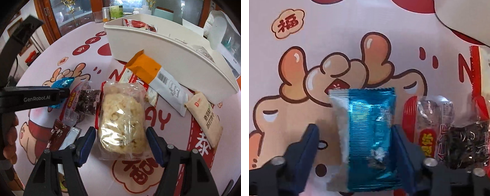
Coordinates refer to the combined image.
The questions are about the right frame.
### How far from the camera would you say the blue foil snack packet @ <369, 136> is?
Approximately 104 mm.

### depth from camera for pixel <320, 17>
151 mm.

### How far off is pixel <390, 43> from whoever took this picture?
It's about 151 mm away.

